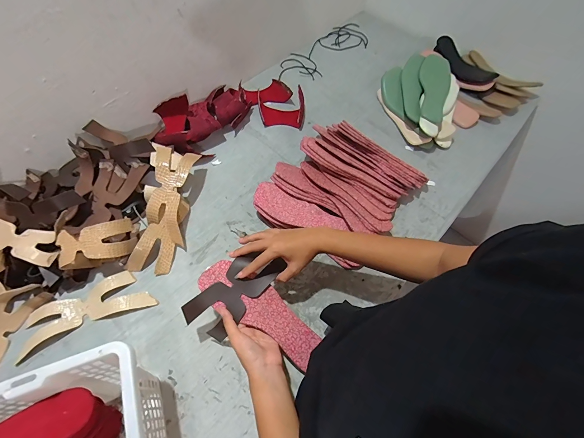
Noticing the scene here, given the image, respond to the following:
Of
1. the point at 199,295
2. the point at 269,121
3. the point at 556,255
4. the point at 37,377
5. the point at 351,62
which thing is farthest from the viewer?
the point at 351,62

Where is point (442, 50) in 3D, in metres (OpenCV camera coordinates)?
(0.471, -0.525, 0.895)

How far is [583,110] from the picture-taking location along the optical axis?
2.709 feet

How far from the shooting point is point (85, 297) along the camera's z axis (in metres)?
0.529

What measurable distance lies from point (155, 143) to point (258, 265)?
37.5 centimetres

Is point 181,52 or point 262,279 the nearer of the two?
point 262,279

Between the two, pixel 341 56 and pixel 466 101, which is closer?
pixel 466 101

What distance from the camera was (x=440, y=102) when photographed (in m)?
0.777

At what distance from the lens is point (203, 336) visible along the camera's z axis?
0.512m

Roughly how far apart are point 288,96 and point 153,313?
0.625 m

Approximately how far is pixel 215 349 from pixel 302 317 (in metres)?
0.163

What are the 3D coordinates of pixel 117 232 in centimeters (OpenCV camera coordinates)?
(-32.6, 2.6, 53.5)

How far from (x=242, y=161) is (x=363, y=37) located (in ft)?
2.136

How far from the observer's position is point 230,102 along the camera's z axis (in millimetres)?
724

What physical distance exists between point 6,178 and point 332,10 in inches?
38.57

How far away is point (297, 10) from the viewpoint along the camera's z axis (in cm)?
84.3

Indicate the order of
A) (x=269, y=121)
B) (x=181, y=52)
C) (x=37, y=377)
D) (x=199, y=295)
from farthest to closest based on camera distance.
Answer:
1. (x=269, y=121)
2. (x=181, y=52)
3. (x=199, y=295)
4. (x=37, y=377)

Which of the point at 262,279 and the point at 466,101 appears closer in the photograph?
the point at 262,279

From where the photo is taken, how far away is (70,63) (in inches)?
20.12

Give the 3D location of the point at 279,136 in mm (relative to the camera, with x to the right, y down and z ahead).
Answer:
(-33, -215, 749)

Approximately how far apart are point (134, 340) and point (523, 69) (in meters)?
1.176

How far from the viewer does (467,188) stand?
2.212 ft

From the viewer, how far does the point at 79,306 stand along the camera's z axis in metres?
0.521
